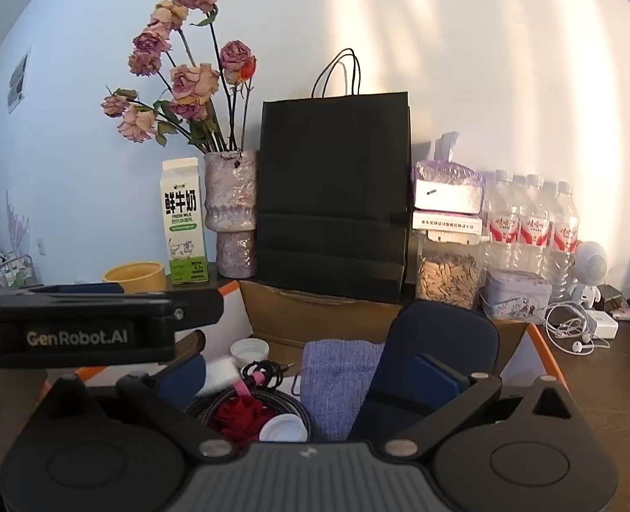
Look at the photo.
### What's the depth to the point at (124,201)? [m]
0.822

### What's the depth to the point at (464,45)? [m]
0.446

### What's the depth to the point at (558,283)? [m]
0.446

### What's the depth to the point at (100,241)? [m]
0.912

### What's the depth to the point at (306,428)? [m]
0.181

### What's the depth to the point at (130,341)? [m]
0.081

